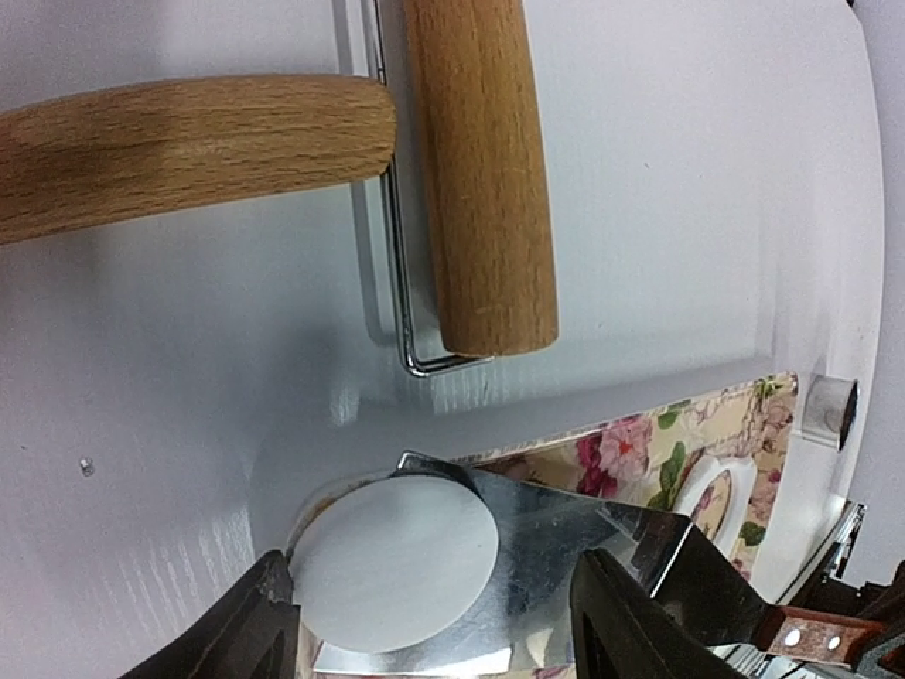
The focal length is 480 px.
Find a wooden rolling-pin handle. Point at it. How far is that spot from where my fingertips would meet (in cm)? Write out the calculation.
Where the fingertips would meet: at (442, 575), depth ≈ 9.4 cm
Wooden rolling-pin handle: at (482, 149), depth ≈ 9.9 cm
Ahead = object depth − fingertip depth = 9.9 − 9.4 = 0.5 cm
Right of the fingertips ≈ 0.9 cm
Down from the fingertips ≈ -9.1 cm
Total distance = √(ahead² + right² + down²) = √(0.5² + 0.9² + (-9.1)²) = 9.2 cm
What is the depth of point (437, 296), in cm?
11.3
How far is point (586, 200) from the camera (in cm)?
14.9
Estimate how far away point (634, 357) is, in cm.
17.1
